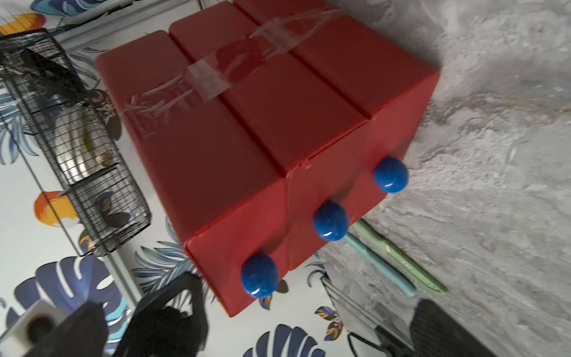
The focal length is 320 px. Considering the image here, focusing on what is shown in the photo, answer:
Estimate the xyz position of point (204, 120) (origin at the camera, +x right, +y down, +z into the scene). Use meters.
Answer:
(-0.063, -0.042, 0.235)

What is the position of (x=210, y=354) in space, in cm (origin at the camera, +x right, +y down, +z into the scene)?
(-17.1, 36.1, 74.0)

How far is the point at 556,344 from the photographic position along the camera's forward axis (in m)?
0.304

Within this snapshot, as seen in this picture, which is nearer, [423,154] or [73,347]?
[73,347]

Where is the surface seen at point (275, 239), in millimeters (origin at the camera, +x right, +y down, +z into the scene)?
(-9, 44, 262)

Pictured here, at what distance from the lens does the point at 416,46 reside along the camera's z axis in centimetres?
25.7

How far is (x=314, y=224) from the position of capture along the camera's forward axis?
282 mm

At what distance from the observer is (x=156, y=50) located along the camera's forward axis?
280 mm

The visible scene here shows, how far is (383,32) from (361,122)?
102 mm

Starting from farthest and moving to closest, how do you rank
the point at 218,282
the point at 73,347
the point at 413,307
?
the point at 413,307 → the point at 218,282 → the point at 73,347

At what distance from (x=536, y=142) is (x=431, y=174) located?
103mm

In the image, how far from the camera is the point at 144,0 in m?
0.609

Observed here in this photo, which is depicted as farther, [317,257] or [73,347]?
[317,257]

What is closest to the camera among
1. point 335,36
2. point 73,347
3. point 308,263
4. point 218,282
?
point 73,347

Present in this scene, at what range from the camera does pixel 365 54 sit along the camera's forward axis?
0.851ft

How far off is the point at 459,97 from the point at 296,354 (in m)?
0.736

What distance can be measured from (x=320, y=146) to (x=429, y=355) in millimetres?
135

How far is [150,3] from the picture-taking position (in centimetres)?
61.8

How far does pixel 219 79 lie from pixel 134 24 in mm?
516

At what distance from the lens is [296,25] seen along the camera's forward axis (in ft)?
0.929

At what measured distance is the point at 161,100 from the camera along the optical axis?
0.248 m
